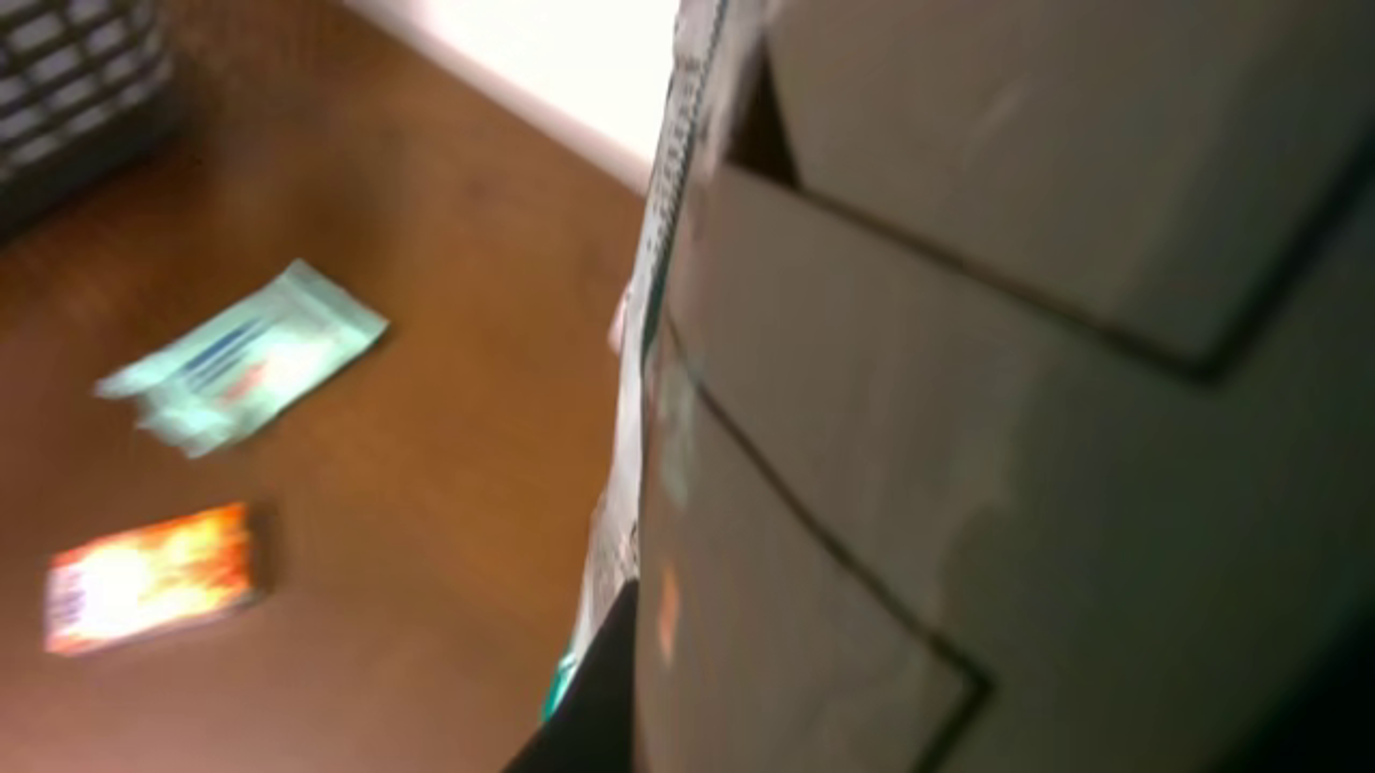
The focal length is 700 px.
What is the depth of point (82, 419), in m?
0.423
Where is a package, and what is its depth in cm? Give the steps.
Pixel: (211, 385)
Edges: (218, 317), (276, 413)
Size in pixels = sqrt((276 - 218)**2 + (413 - 317)**2) = 112 px
Real size ~ 6.8 cm
Depth = focal length * real size / size in pixels = 700 * 6.8 / 112 = 42.5 cm
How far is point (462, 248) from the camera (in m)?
0.534
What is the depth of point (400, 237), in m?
0.528
